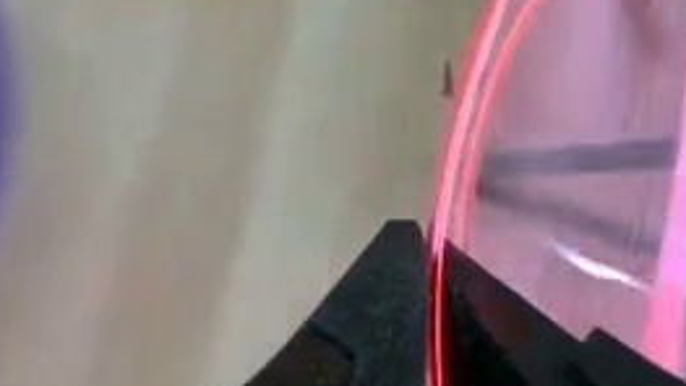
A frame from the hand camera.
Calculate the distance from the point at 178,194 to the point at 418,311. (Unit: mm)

243 mm

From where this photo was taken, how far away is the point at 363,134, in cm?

37 cm

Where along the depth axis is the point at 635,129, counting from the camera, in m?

0.15 m

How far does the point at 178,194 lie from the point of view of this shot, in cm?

31 cm

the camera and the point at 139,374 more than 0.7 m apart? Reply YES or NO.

NO

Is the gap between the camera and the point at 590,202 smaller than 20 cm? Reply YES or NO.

YES

